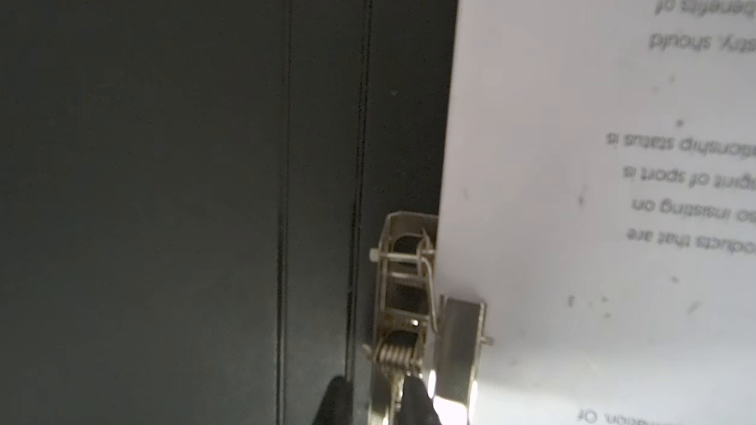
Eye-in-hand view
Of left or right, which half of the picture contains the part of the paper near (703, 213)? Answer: right
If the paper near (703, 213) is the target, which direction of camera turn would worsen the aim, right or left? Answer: left
